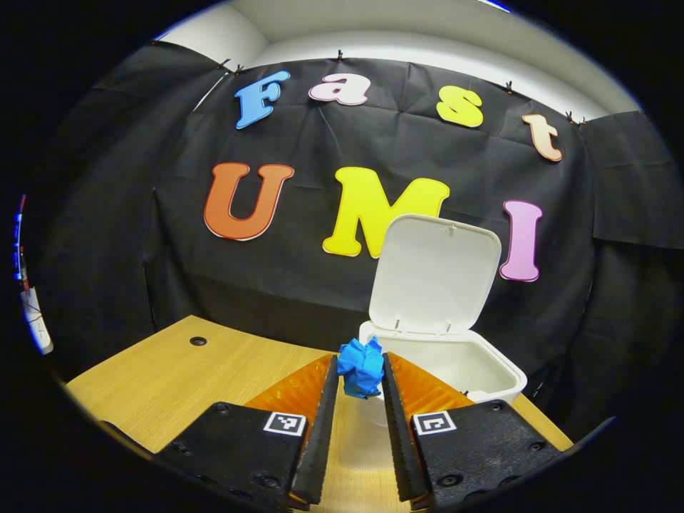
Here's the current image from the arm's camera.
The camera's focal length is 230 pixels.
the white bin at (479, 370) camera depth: 243 millimetres
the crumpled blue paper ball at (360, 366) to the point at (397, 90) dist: 973 millimetres
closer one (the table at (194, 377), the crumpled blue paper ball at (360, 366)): The crumpled blue paper ball
